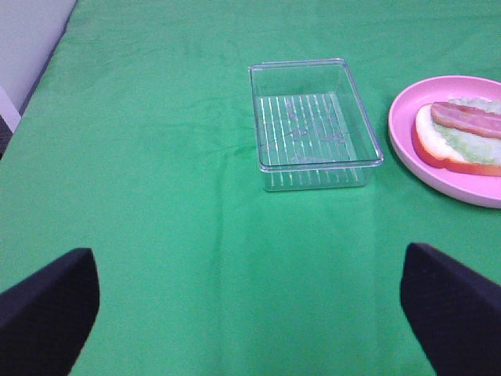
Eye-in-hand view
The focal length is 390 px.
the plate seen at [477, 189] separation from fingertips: 0.409 m.
